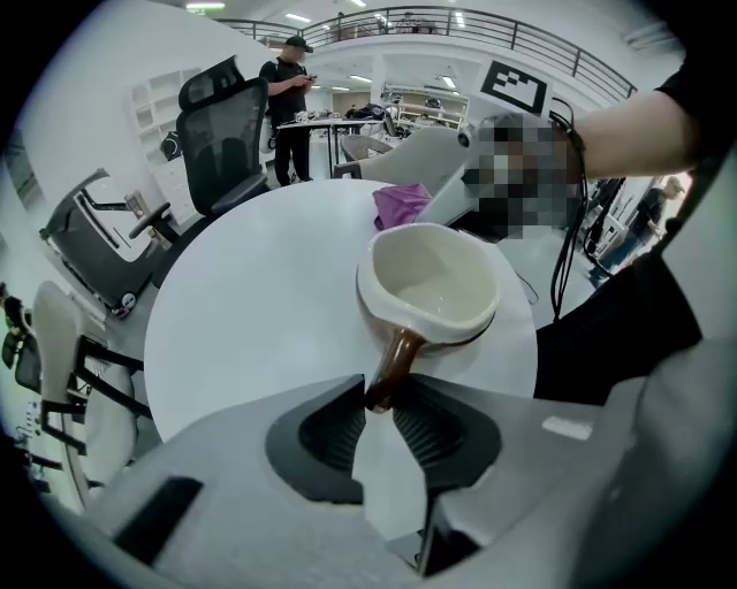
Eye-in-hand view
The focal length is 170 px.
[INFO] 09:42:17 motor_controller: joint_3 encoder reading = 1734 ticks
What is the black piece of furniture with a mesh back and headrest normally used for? It is normally used for sitting on, typically at a desk.
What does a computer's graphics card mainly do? It processes and renders the images shown on the screen.
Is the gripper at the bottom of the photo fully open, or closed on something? Closed on something
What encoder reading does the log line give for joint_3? 1734 ticks
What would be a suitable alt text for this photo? Wrist-camera view of a gripper at the handle of a cream-coloured pot on a round white table in a bright workspace.
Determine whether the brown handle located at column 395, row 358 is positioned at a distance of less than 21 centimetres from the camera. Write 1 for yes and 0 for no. 1
